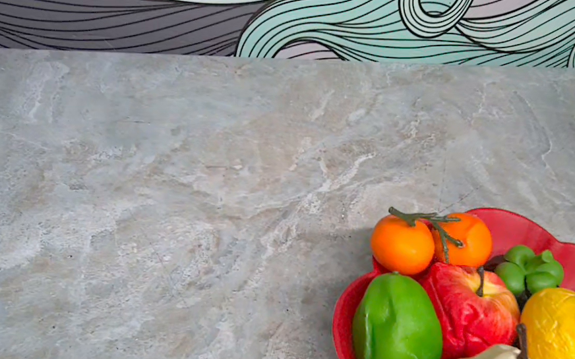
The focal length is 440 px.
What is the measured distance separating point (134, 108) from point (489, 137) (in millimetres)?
410

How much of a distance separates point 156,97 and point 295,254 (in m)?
0.253

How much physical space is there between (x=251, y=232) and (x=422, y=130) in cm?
25.9

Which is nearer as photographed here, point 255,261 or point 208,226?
point 255,261

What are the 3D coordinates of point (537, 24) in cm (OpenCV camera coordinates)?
(39.0, -22.2, 69.0)

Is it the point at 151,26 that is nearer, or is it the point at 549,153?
the point at 549,153

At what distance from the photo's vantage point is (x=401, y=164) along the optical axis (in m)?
0.475

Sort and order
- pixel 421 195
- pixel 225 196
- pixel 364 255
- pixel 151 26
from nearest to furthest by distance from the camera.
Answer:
pixel 364 255 → pixel 225 196 → pixel 421 195 → pixel 151 26

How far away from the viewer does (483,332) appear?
9.85 inches

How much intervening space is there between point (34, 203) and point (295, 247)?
217mm

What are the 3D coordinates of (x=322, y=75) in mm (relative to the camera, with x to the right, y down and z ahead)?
(48, -123, 598)

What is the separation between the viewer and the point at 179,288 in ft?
1.099

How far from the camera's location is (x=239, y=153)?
0.462 m

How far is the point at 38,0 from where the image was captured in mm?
568

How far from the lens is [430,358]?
9.43 inches

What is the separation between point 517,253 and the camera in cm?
30.2

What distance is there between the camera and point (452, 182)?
1.517 ft

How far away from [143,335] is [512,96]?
1.833ft

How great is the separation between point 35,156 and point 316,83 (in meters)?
0.318

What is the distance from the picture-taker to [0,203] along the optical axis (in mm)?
383

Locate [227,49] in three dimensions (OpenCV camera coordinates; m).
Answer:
(-0.078, -0.159, 0.635)

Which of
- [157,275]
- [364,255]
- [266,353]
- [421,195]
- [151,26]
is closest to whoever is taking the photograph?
[266,353]

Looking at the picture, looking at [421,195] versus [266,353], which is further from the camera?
[421,195]
